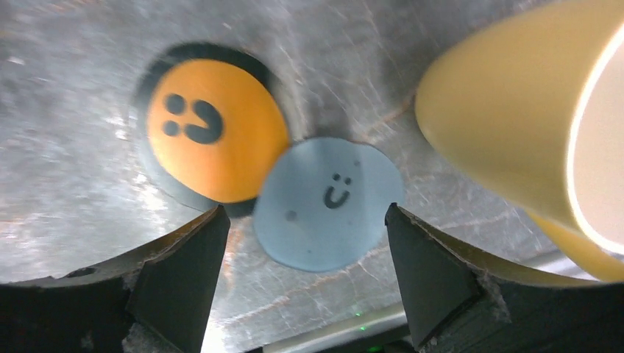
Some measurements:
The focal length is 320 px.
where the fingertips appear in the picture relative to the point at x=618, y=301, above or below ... above
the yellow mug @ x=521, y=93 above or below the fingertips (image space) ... above
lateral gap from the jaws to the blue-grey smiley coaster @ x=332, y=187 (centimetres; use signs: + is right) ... +1.4
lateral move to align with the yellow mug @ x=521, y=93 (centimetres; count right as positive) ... +6.4
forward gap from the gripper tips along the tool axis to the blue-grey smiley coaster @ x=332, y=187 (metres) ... 0.030
